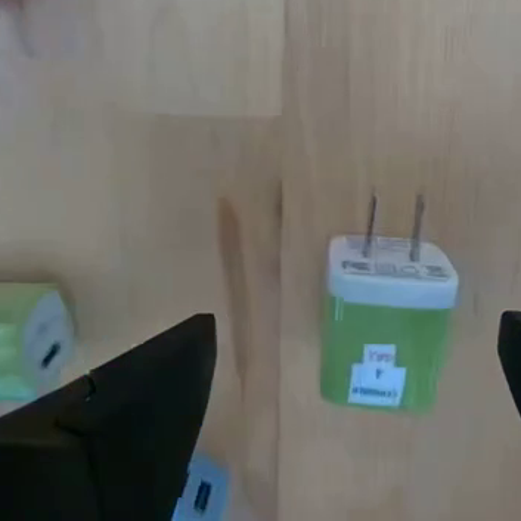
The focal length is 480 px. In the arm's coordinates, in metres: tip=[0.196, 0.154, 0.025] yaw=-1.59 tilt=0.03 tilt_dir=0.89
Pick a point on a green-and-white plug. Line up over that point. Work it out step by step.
Green-and-white plug: pixel (387, 337)
Spot straight below the gripper: (362, 318)
Gap right in the picture ≈ 0.007 m
Gap up in the picture ≈ -0.005 m
Picture right, in the arm's axes = (cos(yaw), sin(yaw)) = (cos(-1.59), sin(-1.59)) = (-0.019, -1.000)
Picture up, in the arm's axes = (-sin(yaw), cos(yaw)) = (1.000, -0.019)
Move = gap right × picture right + gap up × picture up = 0.007 × (-0.019, -1.000) + (-0.005) × (1.000, -0.019) = (-0.005, -0.007) m
Goal = tip + move = (0.196, 0.154) + (-0.005, -0.007) = (0.191, 0.147) m
Distance to move = √((-0.005)² + (-0.007)²) = 0.009 m
Lined up before the move (within 0.02 m)? 0.009 < 0.02, so yes
